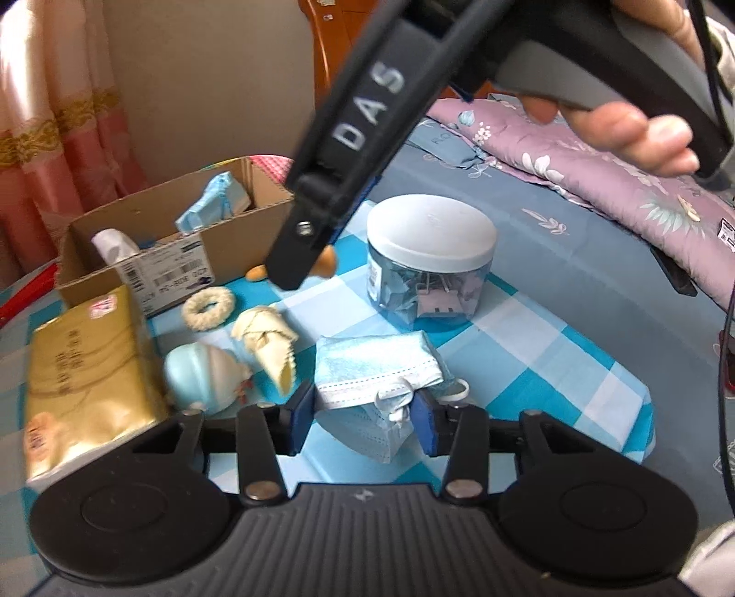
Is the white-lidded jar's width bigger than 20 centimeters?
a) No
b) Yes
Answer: a
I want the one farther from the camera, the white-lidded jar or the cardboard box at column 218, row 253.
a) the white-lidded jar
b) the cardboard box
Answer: b
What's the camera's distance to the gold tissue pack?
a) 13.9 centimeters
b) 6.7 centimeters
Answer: a
